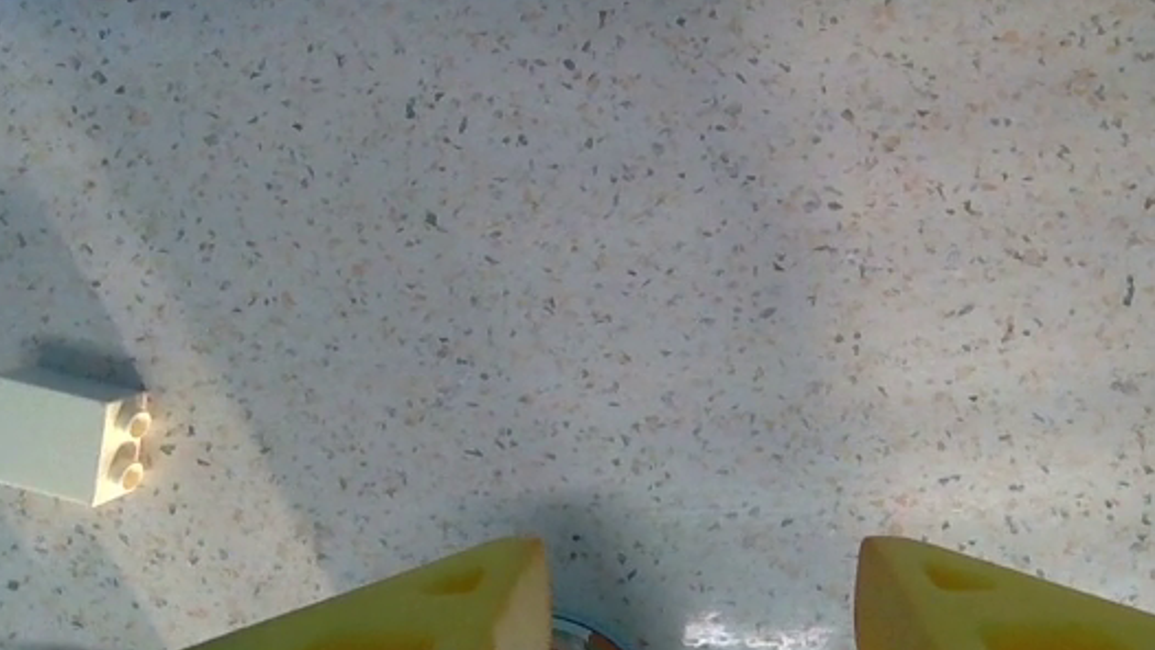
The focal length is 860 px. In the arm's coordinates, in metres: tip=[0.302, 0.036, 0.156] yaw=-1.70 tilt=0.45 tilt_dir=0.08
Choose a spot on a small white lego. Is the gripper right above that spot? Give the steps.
Small white lego: at (62, 433)
Going straight down, the gripper lands at: (751, 375)
Gap right in the picture ≈ -0.198 m
Gap up in the picture ≈ -0.016 m
Picture right, in the arm's axes = (cos(yaw), sin(yaw)) = (cos(-1.70), sin(-1.70)) = (-0.129, -0.992)
Picture up, in the arm's axes = (-sin(yaw), cos(yaw)) = (0.992, -0.129)
Move = gap right × picture right + gap up × picture up = -0.198 × (-0.129, -0.992) + (-0.016) × (0.992, -0.129) = (0.010, 0.198) m
New position = tip + move = (0.302, 0.036) + (0.010, 0.198) = (0.312, 0.234) m
Length of the move = √(0.010² + 0.198²) = 0.198 m
Lined up (within 0.02 m)? 0.198 ≥ 0.02, so no
